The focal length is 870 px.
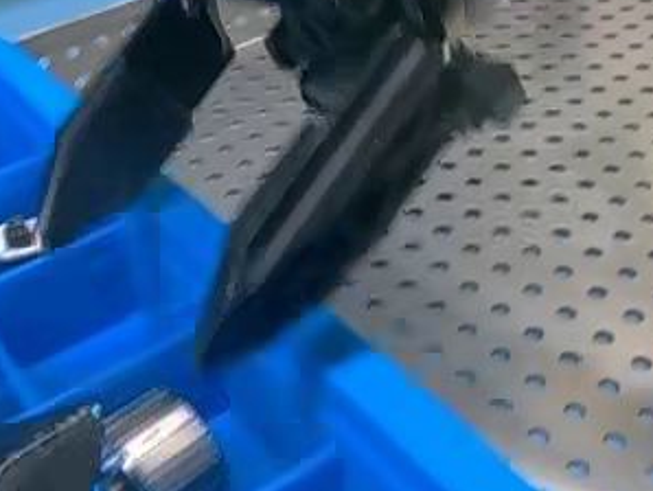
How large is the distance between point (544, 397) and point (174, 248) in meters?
0.127

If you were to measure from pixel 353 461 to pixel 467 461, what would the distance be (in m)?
0.034

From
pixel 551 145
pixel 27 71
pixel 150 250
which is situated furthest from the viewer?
pixel 551 145

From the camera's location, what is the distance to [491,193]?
1.227 feet

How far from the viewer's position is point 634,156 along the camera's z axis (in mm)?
393

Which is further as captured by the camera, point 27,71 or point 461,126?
point 27,71

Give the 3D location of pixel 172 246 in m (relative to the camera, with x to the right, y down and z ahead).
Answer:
(-0.046, 0.001, 0.257)

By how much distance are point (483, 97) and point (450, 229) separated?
16.0 centimetres

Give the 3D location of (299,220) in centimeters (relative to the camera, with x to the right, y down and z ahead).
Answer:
(-0.6, -0.5, 17.9)

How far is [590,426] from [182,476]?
0.131 meters

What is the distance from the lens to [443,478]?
0.181 m

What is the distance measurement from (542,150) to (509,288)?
0.102m

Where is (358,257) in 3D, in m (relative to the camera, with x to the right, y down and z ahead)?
(0.007, 0.003, 0.197)

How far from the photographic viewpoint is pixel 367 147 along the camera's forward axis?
0.179 metres

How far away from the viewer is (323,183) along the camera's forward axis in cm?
17.9

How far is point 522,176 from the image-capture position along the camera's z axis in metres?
0.384

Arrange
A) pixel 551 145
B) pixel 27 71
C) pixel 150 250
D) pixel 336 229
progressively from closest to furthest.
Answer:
pixel 336 229 < pixel 150 250 < pixel 27 71 < pixel 551 145

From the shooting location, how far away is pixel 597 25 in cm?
49.8

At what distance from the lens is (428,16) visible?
0.191 meters

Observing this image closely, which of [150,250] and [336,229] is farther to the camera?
[150,250]

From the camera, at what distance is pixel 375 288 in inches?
12.93

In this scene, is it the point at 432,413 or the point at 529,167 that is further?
the point at 529,167

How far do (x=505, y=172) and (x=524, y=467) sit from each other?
16.9 cm
